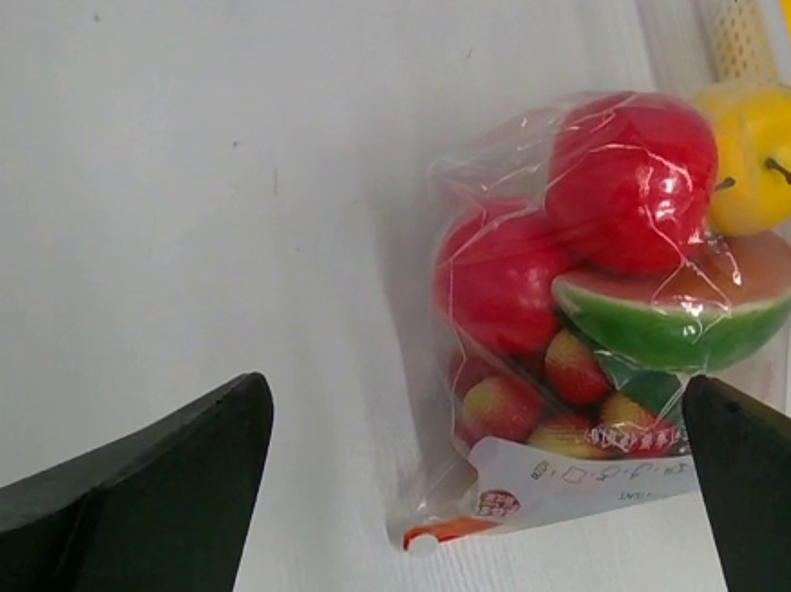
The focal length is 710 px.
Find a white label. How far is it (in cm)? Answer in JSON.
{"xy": [527, 486], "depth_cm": 33.6}
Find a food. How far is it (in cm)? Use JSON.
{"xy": [636, 156], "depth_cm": 29.5}
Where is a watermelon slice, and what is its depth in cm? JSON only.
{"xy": [699, 319], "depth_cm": 30.9}
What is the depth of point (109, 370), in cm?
36.4
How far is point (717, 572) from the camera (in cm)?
42.9
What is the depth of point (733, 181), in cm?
33.5
